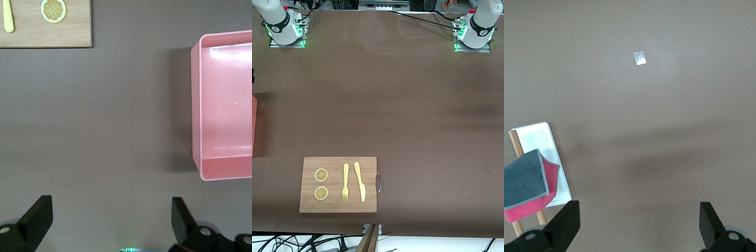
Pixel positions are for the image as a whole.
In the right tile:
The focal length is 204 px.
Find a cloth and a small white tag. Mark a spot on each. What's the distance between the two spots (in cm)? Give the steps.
Cloth: at (522, 183), depth ≈ 44.7 cm
Small white tag: at (639, 58), depth ≈ 50.1 cm
Offset across the image ≈ 39.2 cm
Depth offset = 50.1 - 44.7 = 5.4 cm
Distance = √(offset across the image² + depth offset²) = √(39.2² + 5.4²) = 39.6 cm
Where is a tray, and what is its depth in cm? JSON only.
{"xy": [534, 138], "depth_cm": 54.8}
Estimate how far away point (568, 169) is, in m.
0.564
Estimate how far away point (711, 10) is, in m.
0.475
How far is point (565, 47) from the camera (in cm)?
50.0
